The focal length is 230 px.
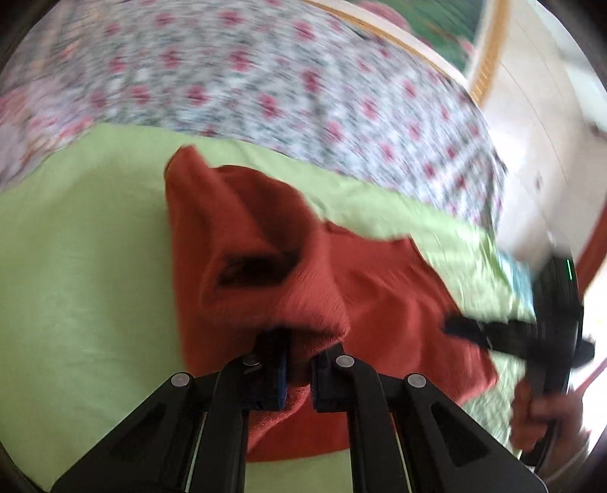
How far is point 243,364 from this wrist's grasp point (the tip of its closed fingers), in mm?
61

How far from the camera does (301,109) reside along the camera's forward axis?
16.62 inches

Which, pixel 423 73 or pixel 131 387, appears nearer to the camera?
pixel 131 387

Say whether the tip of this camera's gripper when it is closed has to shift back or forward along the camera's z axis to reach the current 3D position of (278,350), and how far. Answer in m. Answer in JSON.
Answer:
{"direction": "back", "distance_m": 0.050}

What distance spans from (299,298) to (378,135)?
1.753 feet

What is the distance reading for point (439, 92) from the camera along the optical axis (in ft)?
1.52

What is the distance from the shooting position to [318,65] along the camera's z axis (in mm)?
364

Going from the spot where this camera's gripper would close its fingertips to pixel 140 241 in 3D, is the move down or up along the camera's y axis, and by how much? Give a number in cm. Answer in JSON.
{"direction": "up", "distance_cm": 5.1}

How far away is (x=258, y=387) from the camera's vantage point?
0.07m

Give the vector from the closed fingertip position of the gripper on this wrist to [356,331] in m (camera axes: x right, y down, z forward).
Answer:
(0.063, 0.054, 0.117)

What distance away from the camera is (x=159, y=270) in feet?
0.82

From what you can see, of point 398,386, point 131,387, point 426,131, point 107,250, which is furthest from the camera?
point 426,131

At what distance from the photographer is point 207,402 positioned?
6.1 centimetres

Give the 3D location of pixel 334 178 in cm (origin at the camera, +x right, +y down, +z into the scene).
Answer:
(7.3, -16.5, 49.0)

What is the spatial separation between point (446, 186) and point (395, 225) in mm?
313

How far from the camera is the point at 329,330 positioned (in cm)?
8.2

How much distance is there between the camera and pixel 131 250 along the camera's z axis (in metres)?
0.24

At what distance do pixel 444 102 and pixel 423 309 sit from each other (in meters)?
0.60

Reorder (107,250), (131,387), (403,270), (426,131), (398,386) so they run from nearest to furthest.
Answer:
(398,386)
(131,387)
(107,250)
(403,270)
(426,131)

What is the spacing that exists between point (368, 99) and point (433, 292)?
0.43m

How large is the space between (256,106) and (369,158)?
0.948 feet

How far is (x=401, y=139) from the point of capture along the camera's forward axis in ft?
1.64

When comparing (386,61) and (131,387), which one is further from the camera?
(386,61)

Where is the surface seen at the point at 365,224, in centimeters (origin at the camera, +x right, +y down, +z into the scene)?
(12.4, -5.5, 43.3)

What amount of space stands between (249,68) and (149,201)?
31.6cm

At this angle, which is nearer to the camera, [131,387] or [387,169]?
[131,387]

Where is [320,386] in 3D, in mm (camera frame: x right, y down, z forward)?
(6, 44, 67)
